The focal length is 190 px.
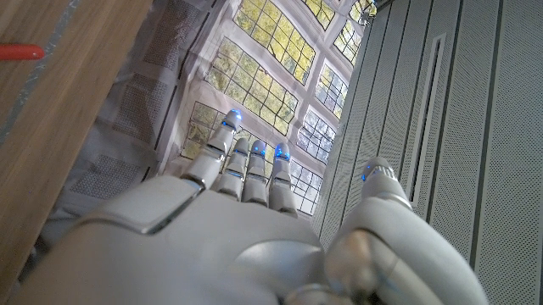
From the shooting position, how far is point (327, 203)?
177.2 cm

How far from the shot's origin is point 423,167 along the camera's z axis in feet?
3.951

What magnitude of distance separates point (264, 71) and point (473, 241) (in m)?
1.232

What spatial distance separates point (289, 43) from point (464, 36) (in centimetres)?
136.4

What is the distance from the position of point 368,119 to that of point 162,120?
1.663m

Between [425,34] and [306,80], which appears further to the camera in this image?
[425,34]

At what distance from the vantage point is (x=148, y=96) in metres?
0.535

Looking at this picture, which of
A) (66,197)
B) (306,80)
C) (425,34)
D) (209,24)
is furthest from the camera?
(425,34)

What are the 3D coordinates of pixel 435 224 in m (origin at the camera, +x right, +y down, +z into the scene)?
(0.904, 0.339, 1.062)

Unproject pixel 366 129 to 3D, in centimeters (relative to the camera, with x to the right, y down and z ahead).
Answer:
(81.9, -24.7, 168.2)

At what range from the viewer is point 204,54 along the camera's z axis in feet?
1.895

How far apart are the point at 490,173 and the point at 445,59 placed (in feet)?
2.622

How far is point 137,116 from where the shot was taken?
538 millimetres

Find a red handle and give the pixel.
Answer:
(17, 52)

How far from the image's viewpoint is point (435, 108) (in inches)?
49.76

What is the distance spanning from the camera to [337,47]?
2.962 feet

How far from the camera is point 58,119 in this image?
364 millimetres

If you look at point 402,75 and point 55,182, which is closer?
point 55,182
